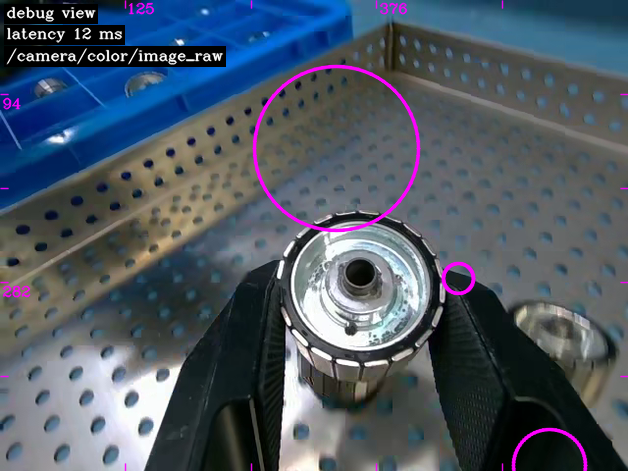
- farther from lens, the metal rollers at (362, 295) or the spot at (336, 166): the spot at (336, 166)
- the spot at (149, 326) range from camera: 19.0 centimeters
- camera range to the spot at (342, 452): 14.1 centimeters
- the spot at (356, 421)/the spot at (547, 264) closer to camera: the spot at (356, 421)
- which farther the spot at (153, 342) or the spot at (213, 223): the spot at (213, 223)
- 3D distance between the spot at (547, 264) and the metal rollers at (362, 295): 14.7 centimeters
